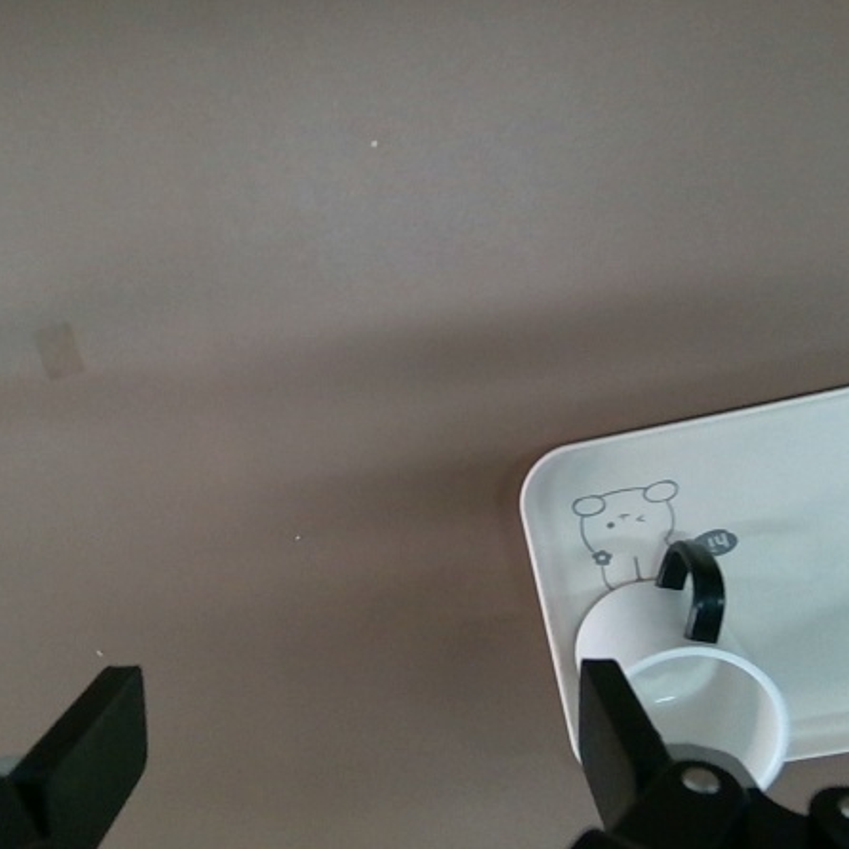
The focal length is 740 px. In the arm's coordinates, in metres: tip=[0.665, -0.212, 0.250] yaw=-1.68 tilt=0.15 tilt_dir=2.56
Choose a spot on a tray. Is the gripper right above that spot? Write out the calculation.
Tray: pixel (836, 497)
Going straight down, the gripper lands at: (427, 408)
Gap right in the image ≈ 0.229 m
Gap up in the image ≈ -0.051 m
Image right, in the arm's axes = (cos(yaw), sin(yaw)) = (cos(-1.68), sin(-1.68)) = (-0.109, -0.994)
Image up, in the arm's axes = (-sin(yaw), cos(yaw)) = (0.994, -0.109)
Move = gap right · image right + gap up · image up = 0.229 · (-0.109, -0.994) + (-0.051) · (0.994, -0.109) = (-0.076, -0.222) m
Goal = tip + move = (0.665, -0.212) + (-0.076, -0.222) = (0.589, -0.434) m
Distance to move = √((-0.076)² + (-0.222)²) = 0.235 m
Lined up (within 0.02 m)? 0.235 ≥ 0.02, so no
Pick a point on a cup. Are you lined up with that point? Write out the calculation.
Cup: pixel (705, 697)
Going straight down, the gripper lands at: (427, 408)
Gap right in the image ≈ 0.164 m
Gap up in the image ≈ -0.174 m
Image right, in the arm's axes = (cos(yaw), sin(yaw)) = (cos(-1.68), sin(-1.68)) = (-0.109, -0.994)
Image up, in the arm's axes = (-sin(yaw), cos(yaw)) = (0.994, -0.109)
Move = gap right · image right + gap up · image up = 0.164 · (-0.109, -0.994) + (-0.174) · (0.994, -0.109) = (-0.191, -0.144) m
Goal = tip + move = (0.665, -0.212) + (-0.191, -0.144) = (0.474, -0.356) m
Distance to move = √((-0.191)² + (-0.144)²) = 0.239 m
Lined up (within 0.02 m)? 0.239 ≥ 0.02, so no
